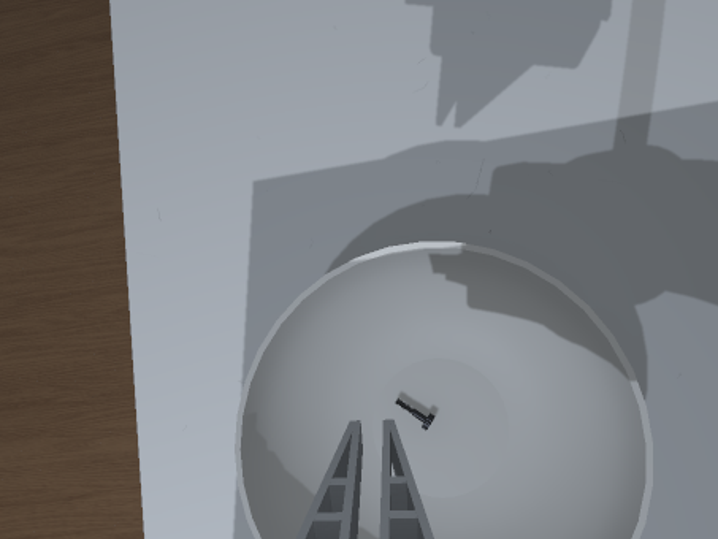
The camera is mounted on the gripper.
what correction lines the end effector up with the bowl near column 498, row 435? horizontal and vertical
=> 64 mm to the right, 83 mm down
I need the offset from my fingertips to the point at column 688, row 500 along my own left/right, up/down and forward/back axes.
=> 163 mm to the right, 105 mm down, 57 mm forward
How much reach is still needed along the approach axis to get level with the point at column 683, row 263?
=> about 125 mm
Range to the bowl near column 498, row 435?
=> about 268 mm
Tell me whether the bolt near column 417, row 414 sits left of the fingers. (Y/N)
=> N
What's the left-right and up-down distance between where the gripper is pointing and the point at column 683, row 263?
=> 168 mm to the right, 3 mm up
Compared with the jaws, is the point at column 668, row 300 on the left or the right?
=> right
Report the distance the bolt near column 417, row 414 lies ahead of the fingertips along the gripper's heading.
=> about 92 mm
